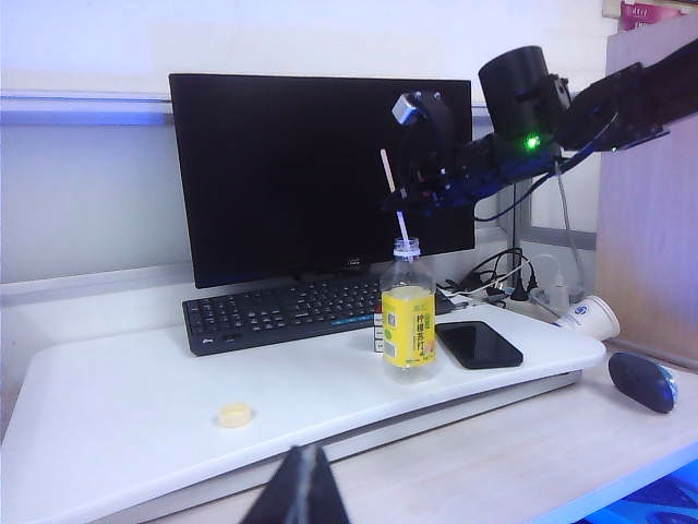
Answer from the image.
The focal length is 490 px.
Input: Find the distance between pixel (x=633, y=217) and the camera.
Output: 0.825 meters.
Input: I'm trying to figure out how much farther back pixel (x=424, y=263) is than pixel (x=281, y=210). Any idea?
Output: 0.274 meters.
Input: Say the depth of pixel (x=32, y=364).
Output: 0.715 meters.
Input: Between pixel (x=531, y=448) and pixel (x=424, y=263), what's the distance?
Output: 0.588 meters.
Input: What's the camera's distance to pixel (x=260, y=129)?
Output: 0.802 meters.
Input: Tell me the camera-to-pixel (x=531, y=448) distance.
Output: 0.559 meters.
